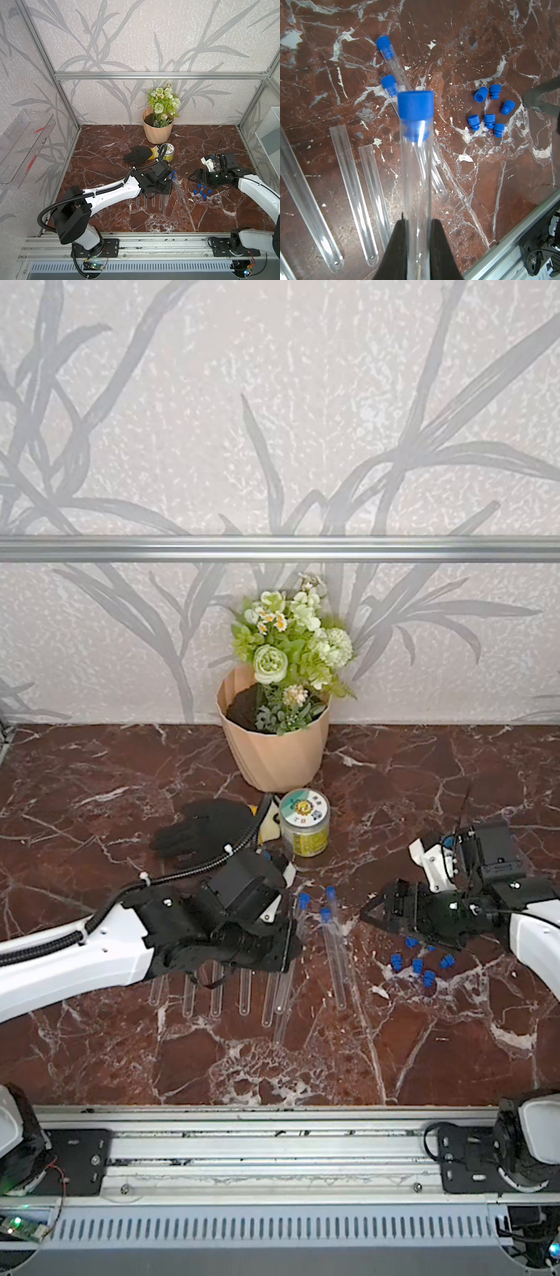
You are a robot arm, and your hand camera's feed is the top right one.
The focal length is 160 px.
- Work out how far the spot at x=294, y=172 is from the camera's viewpoint. Report lengths in cm. A rough figure will do.
- 15 cm.
- am i right that the spot at x=390, y=174 is further from camera than the spot at x=482, y=103
(yes/no)
- No.
- The spot at x=558, y=174 and the spot at x=481, y=136: which one is nearer to the camera?
- The spot at x=481, y=136.
- how far the spot at x=558, y=174 from the spot at x=481, y=136
Report lengths in cm. A rough figure will do.
- 23 cm.
- Depth estimate for the spot at x=486, y=122, please. Report lengths in cm. A rough figure will do.
- 24 cm.
- dist the spot at x=390, y=174 to the spot at x=482, y=103 (cm)? A rough figure will do.
- 17 cm.
- Say the depth of the spot at x=307, y=122. Report lengths in cm. A rough figure will do.
- 16 cm.
- Next, the distance between the spot at x=307, y=122 and the spot at x=294, y=172. Report lengths in cm. A rough figure will do.
- 5 cm.
